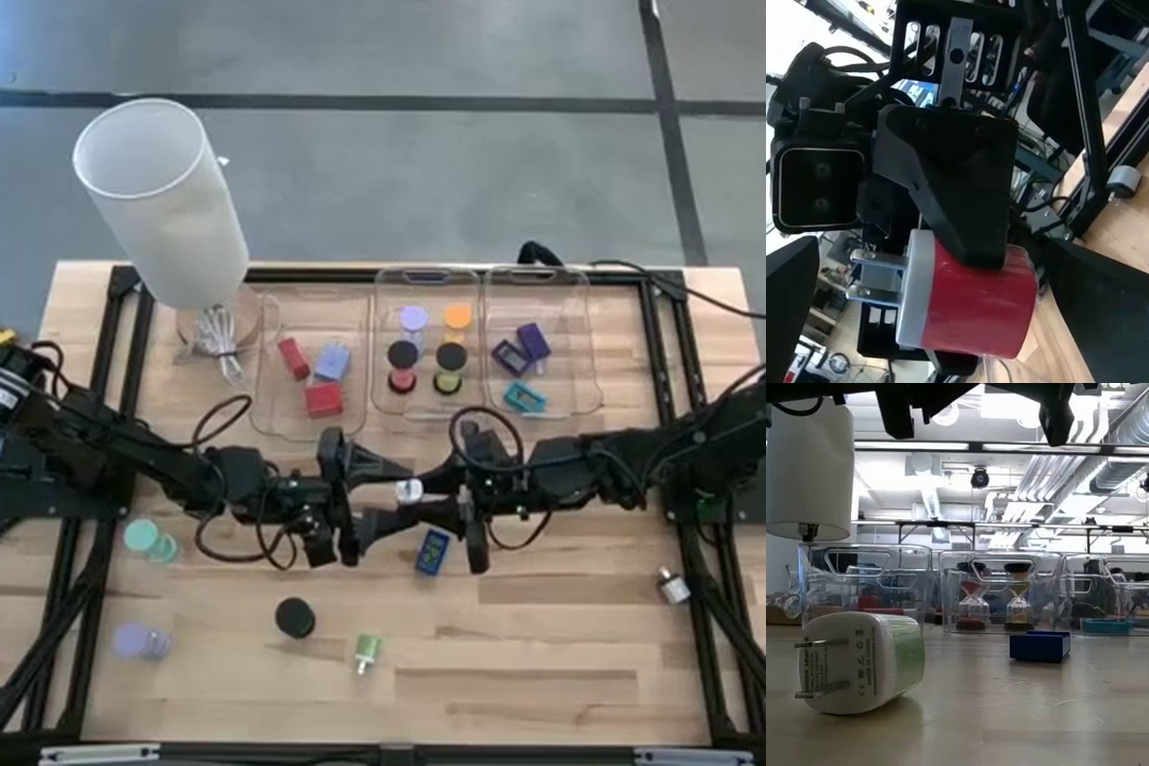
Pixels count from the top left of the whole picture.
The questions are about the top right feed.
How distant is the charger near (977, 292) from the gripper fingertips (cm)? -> 2.5
